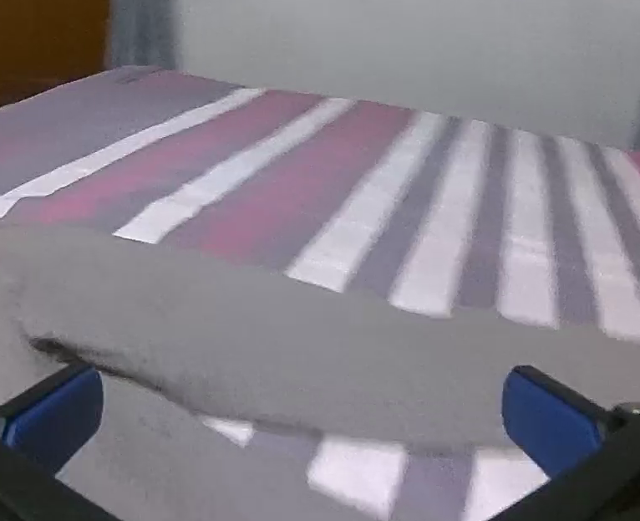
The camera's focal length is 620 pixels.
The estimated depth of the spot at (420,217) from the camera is 31.5 inches.
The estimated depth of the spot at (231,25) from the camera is 83.8 inches.
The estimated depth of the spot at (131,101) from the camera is 47.4 inches.
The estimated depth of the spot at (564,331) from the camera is 22.7 inches.
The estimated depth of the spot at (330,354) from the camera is 20.5 inches.
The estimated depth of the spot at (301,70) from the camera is 83.2 inches.
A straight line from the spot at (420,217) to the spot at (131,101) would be 27.8 inches long.
